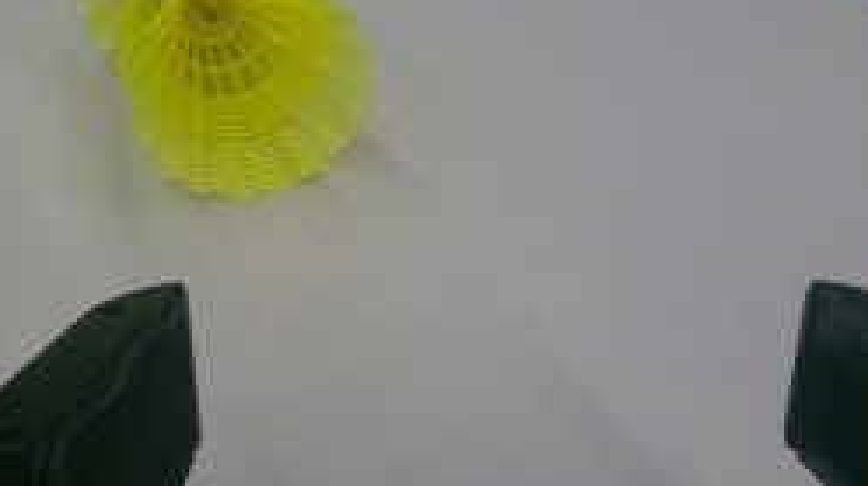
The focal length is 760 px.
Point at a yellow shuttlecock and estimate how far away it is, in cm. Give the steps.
Location: (239, 54)
Opposite edges: (126, 87), (352, 25)
Size in pixels = √((352 - 126)² + (87 - 25)²) = 234 px
Real size ≈ 6.8 cm
Distance from the camera = focal length × real size / size in pixels = 760 × 6.8 / 234 = 22.1 cm
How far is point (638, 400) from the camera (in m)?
0.191
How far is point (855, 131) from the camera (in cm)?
29.3
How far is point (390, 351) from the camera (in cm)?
19.1
